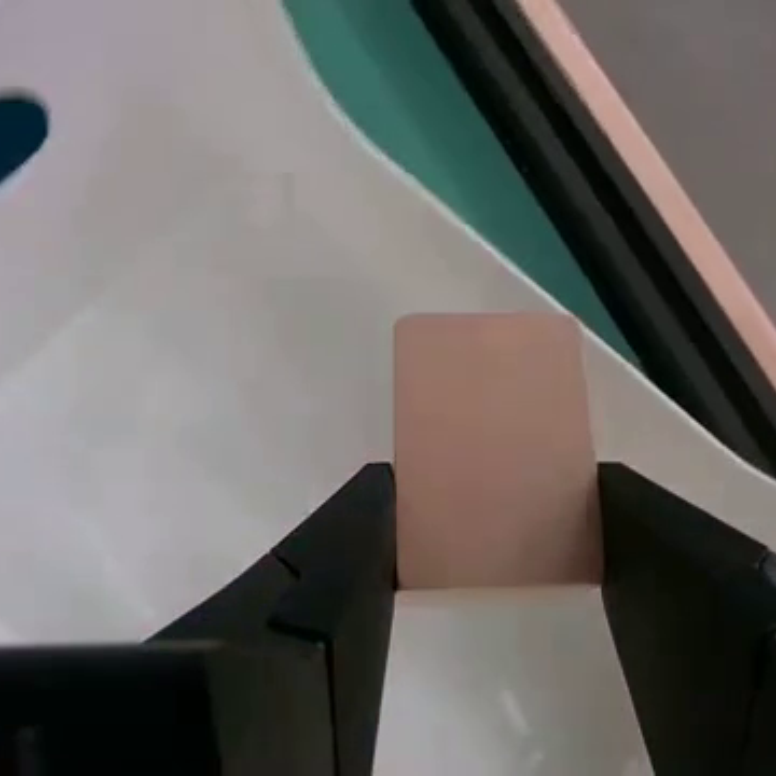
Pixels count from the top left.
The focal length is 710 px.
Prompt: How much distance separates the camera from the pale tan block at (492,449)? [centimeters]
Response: 10.6 cm or so.

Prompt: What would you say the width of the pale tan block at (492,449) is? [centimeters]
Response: 3.0 cm or so.

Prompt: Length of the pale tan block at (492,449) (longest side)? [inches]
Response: My estimate is 1.7 in.

